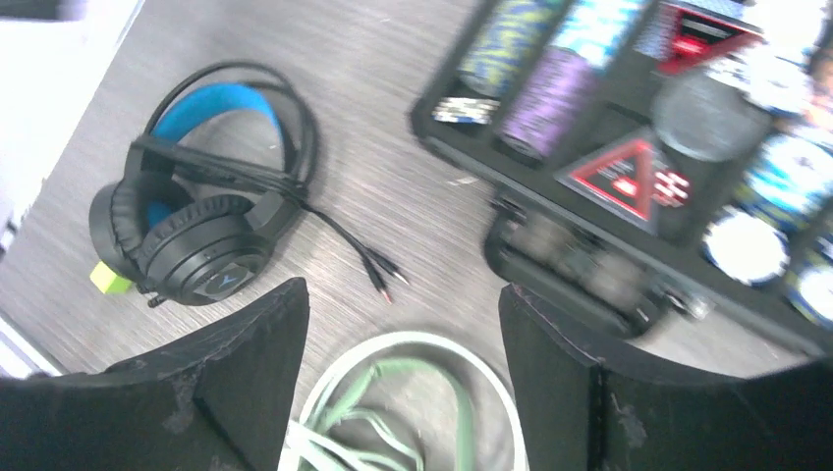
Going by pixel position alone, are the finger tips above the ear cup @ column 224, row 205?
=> no
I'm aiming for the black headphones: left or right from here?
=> left
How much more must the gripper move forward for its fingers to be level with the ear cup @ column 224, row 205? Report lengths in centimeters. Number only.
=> 15.6
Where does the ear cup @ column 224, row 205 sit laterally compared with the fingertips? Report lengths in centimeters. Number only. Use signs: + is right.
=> -14.5
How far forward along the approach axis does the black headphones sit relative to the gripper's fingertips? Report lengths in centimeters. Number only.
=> 12.2
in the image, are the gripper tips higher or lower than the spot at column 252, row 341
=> higher
